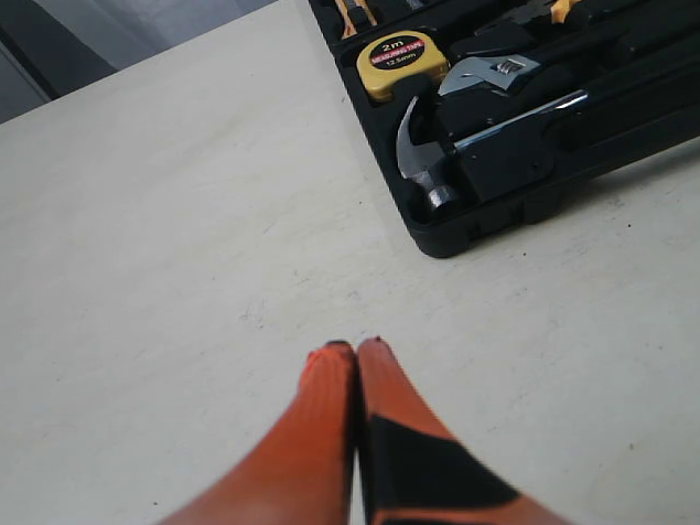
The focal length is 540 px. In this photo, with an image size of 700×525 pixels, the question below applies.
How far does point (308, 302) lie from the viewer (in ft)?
1.029

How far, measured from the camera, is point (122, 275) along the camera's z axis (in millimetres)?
379

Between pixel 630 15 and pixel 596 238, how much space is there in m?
0.162

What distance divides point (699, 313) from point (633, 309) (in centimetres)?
2.6

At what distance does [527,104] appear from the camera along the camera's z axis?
315 mm

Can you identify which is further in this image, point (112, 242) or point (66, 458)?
point (112, 242)

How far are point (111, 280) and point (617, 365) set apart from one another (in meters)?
0.315

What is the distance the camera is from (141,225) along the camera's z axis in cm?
40.8

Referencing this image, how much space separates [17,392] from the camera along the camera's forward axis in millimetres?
340

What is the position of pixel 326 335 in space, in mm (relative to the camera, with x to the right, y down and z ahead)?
(-13, 40, 295)

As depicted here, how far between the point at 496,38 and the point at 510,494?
0.356 metres

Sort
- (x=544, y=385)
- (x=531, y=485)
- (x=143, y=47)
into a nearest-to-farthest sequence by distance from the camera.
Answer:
1. (x=531, y=485)
2. (x=544, y=385)
3. (x=143, y=47)

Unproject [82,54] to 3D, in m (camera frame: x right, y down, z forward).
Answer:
(-0.404, -0.314, 0.813)

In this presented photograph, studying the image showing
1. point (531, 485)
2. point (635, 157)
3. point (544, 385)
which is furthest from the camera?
point (635, 157)

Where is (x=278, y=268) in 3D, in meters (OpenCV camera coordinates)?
(-0.045, 0.004, 0.338)

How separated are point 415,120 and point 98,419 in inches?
9.95

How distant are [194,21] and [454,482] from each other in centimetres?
71.2

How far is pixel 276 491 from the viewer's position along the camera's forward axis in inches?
2.62

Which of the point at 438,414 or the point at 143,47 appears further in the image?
the point at 143,47

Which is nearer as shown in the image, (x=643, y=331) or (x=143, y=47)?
(x=643, y=331)

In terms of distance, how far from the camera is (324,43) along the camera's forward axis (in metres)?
0.500

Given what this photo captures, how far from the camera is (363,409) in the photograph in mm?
95

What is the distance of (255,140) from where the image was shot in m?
0.434
